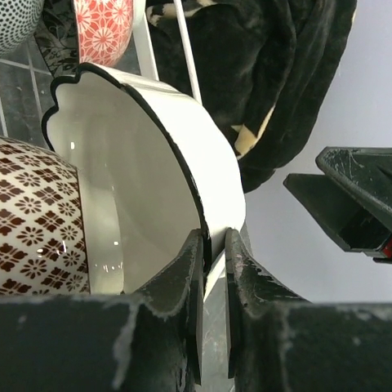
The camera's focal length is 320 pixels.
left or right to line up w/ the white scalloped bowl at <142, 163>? left
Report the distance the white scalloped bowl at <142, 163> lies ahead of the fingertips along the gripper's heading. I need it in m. ~0.040 meters
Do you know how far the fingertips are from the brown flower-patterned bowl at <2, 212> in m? ~0.084 meters
